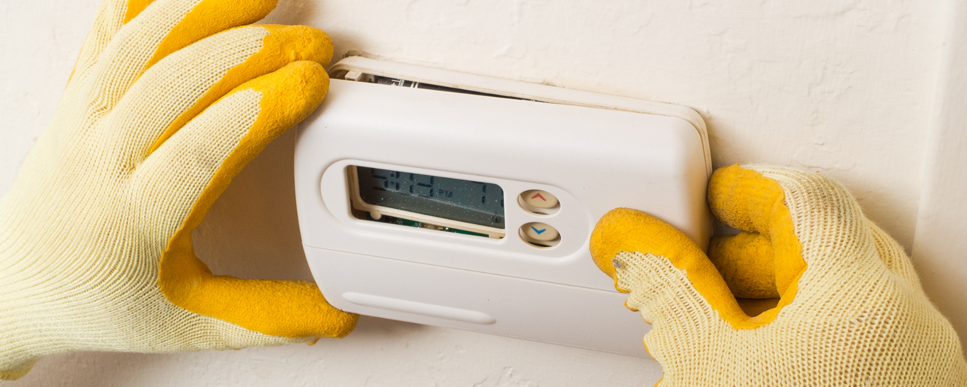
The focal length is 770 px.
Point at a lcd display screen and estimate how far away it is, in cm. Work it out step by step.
Position in the image: (433, 195)
Endpoints: (358, 180), (503, 209)
Span in pixels = √((503 − 358)² + (209 − 180)²) = 148 px
True span ≈ 5.2 cm
Depth = focal length × true span ÷ span in pixels = 770 × 5.2 ÷ 148 = 27.1 cm
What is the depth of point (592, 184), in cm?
23.9
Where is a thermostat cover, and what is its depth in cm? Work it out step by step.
Position in the image: (495, 158)
Endpoints: (298, 187), (707, 211)
Span in pixels = √((707 − 298)² + (211 − 187)²) = 410 px
True span ≈ 13.8 cm
Depth = focal length × true span ÷ span in pixels = 770 × 13.8 ÷ 410 = 25.9 cm
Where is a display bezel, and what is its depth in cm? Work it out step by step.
Position in the image: (410, 214)
Endpoints: (350, 192), (503, 237)
Span in pixels = √((503 − 350)² + (237 − 192)²) = 159 px
True span ≈ 5.7 cm
Depth = focal length × true span ÷ span in pixels = 770 × 5.7 ÷ 159 = 27.6 cm
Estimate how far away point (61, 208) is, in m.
0.270
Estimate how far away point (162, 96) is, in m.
0.255
